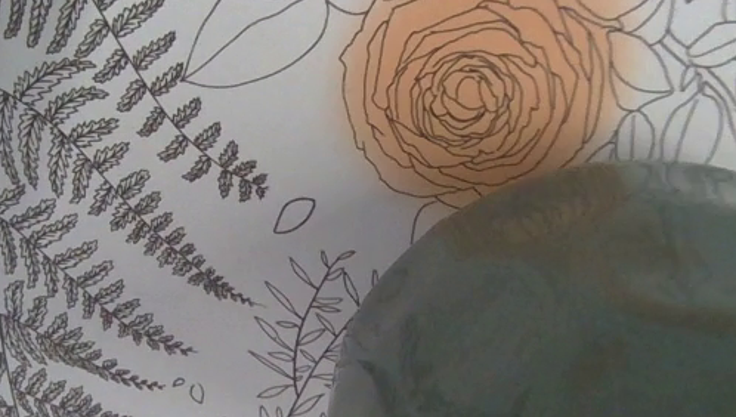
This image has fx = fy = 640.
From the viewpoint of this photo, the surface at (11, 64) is 10.4 cm away.
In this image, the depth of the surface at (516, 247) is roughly 8.7 cm.
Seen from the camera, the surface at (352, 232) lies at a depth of 10.9 cm.
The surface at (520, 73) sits 9.6 cm from the camera.
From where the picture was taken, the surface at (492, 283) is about 8.3 cm away.
